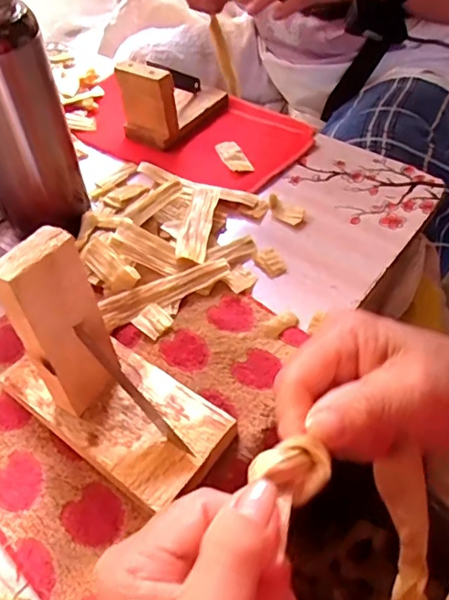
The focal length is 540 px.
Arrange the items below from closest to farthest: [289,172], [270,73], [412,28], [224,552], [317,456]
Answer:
[224,552] < [317,456] < [289,172] < [412,28] < [270,73]

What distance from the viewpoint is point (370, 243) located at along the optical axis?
0.454 metres

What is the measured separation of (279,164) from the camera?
531 mm

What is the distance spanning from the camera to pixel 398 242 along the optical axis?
0.455 meters

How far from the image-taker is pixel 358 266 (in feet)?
1.449

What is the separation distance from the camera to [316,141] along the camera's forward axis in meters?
0.547

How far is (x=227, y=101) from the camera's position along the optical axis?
1.932 ft

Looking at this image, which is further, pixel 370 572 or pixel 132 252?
pixel 370 572

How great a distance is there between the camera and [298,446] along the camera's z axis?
0.755 feet

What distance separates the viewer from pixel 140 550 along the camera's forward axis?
20.7cm

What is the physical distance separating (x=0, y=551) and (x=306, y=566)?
1.121 feet

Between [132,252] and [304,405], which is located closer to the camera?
[304,405]

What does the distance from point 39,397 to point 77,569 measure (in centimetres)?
10.4

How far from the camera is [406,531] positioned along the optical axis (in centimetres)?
31.1

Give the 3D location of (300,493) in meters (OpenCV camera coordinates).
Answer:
(0.031, 0.078, 0.227)

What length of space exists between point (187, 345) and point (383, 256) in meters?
0.180

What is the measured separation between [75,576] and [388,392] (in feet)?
0.650

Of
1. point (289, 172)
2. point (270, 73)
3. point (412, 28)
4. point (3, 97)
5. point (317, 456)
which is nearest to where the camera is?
point (317, 456)

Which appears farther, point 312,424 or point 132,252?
point 132,252

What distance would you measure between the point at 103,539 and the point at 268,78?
705 millimetres

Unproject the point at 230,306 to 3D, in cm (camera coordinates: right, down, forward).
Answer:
(0.4, 0.5, 41.7)

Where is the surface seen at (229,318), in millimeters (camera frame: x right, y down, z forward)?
(4, 14, 410)

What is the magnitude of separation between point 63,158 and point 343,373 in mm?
303
